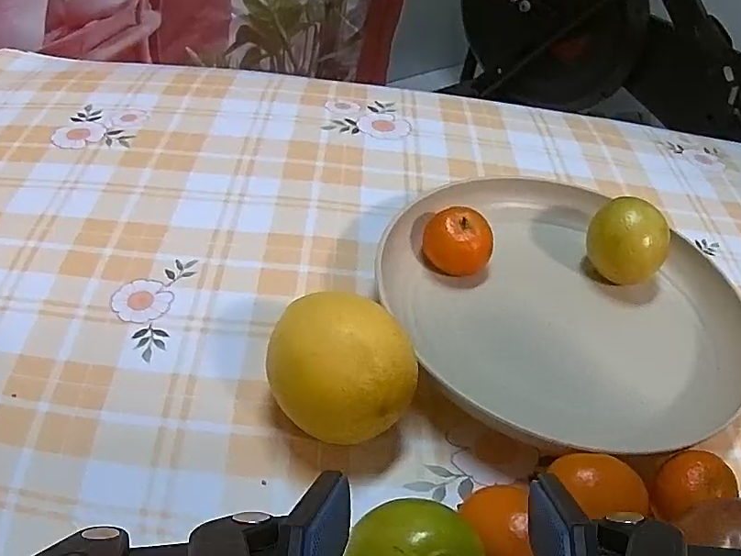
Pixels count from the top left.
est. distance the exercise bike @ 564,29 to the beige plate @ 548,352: 1223 mm.
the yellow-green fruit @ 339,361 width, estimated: 58 mm.
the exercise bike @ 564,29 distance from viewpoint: 1343 mm.
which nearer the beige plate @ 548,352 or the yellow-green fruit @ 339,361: The yellow-green fruit.
